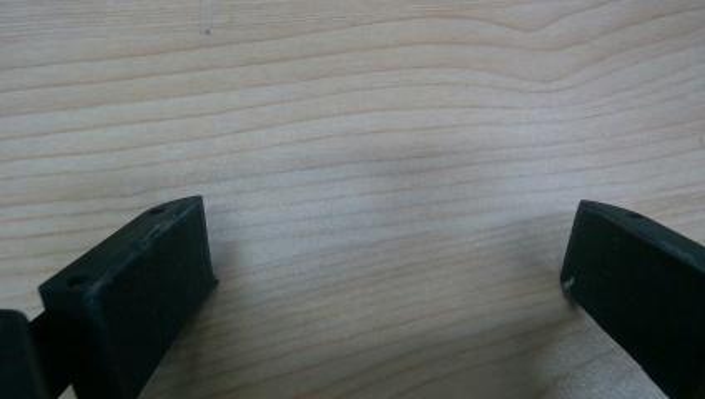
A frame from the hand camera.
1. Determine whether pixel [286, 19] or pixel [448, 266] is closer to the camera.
Pixel [448, 266]
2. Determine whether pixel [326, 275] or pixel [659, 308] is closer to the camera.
Pixel [659, 308]
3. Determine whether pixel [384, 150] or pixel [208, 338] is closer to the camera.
Pixel [208, 338]
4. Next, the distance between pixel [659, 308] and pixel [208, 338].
3.7 inches
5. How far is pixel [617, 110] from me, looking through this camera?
4.7 inches
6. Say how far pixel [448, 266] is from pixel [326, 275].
1.3 inches
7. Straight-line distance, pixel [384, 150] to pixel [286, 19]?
2.7 inches
